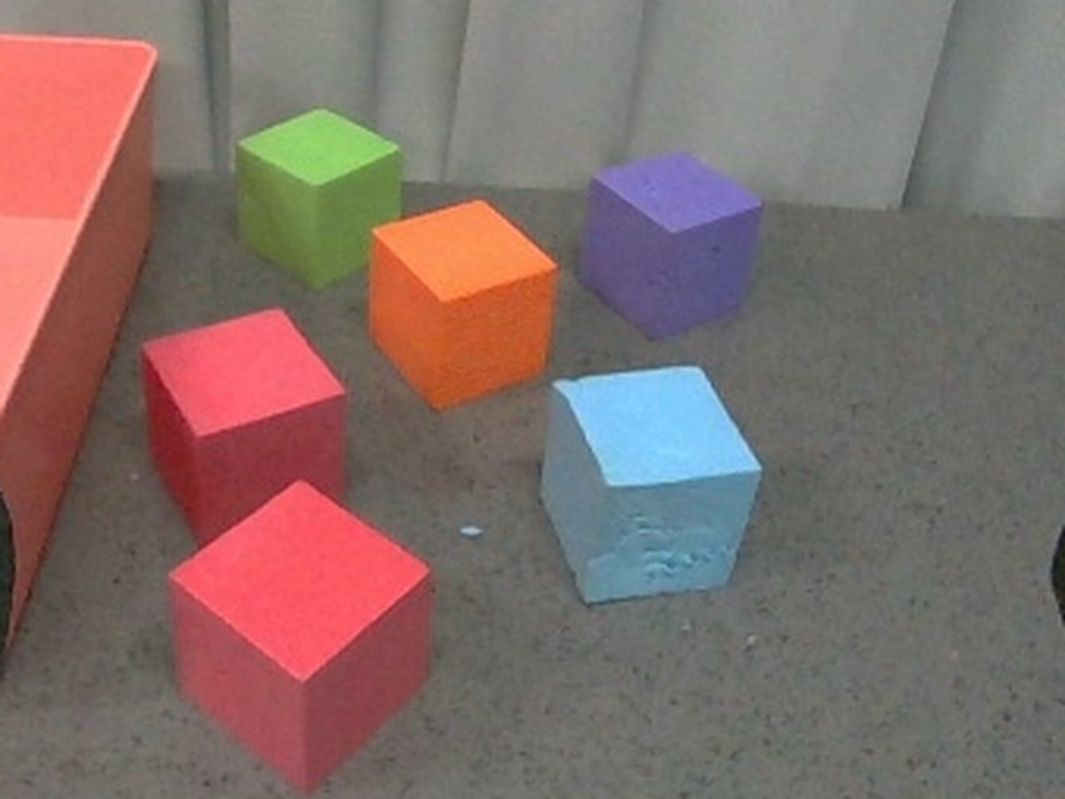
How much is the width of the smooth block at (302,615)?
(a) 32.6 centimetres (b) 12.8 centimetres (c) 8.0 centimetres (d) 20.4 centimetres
c

